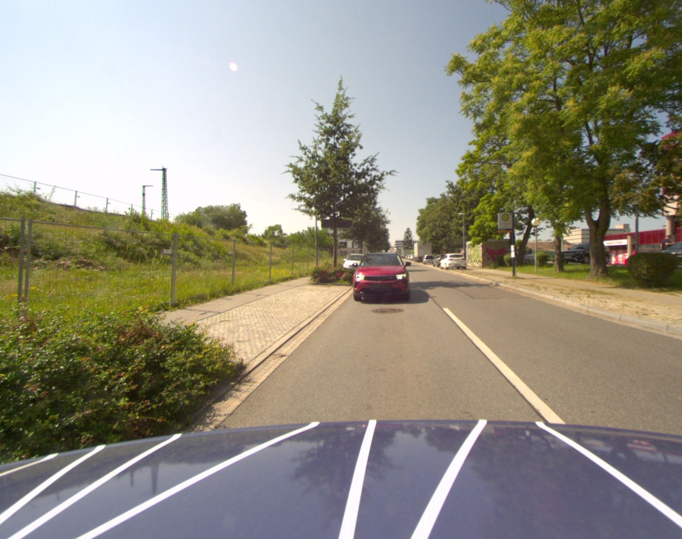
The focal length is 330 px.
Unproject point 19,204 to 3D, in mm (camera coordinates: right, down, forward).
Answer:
(-21987, -4566, 24809)

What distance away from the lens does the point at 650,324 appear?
231 inches

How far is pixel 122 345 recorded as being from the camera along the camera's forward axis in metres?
3.61

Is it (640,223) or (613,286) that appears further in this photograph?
(613,286)

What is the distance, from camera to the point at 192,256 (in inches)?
1025

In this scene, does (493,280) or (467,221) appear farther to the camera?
(467,221)

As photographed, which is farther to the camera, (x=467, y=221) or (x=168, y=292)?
(x=467, y=221)

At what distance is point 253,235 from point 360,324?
230 ft

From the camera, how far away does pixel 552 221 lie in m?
16.5

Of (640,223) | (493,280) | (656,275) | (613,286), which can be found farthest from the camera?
(493,280)

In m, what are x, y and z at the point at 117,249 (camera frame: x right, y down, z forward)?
(-13.46, -1.27, 21.38)

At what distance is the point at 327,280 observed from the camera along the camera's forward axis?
670 inches

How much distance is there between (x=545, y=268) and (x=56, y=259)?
93.7 feet

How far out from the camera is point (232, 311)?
31.6 ft

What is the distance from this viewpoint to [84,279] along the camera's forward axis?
542 inches

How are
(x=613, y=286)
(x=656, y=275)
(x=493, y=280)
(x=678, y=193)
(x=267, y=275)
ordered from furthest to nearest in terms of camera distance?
(x=267, y=275) > (x=493, y=280) > (x=613, y=286) > (x=656, y=275) > (x=678, y=193)

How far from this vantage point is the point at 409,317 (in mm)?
8356

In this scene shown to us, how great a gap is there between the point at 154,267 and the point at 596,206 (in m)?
23.7

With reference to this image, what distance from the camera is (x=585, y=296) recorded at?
9.96 meters

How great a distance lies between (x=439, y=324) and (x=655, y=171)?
8.30 metres

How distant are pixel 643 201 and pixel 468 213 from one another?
108 ft

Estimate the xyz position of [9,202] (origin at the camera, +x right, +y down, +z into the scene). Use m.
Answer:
(-21.84, -4.54, 23.98)

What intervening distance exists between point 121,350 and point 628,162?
14.6 m
